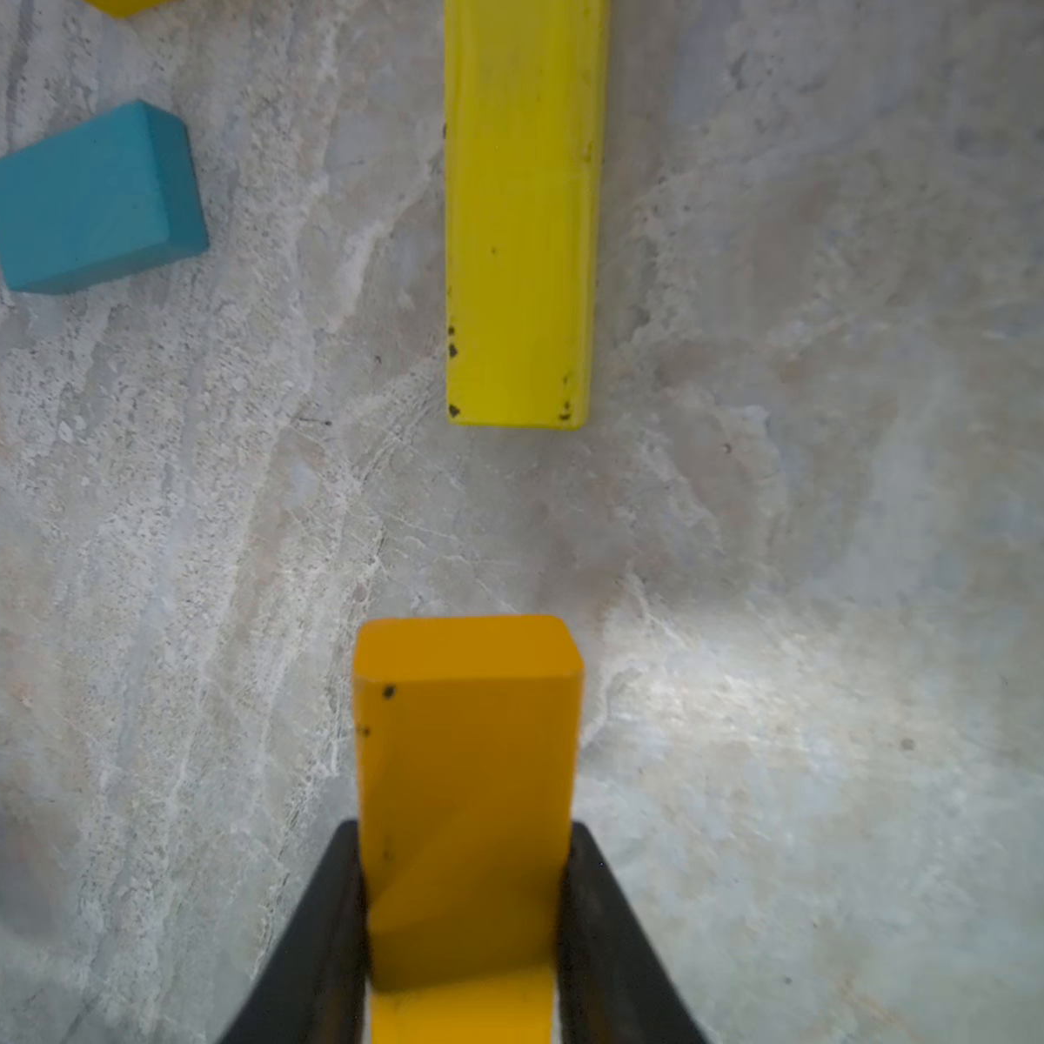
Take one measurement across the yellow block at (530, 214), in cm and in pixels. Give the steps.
Real size ≈ 3.0 cm
Endpoints: (446, 214), (597, 214)
Apparent size = 597 − 446 = 151 px
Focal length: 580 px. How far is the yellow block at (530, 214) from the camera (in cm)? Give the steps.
Depth = focal length × real size ÷ apparent size = 580 × 3.0 ÷ 151 = 11.5 cm
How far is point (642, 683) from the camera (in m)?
0.140
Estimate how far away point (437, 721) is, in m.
0.073
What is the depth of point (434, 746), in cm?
7.4
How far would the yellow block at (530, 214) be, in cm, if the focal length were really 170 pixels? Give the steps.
Depth = focal length × real size ÷ apparent size = 170 × 3.0 ÷ 151 = 3.4 cm
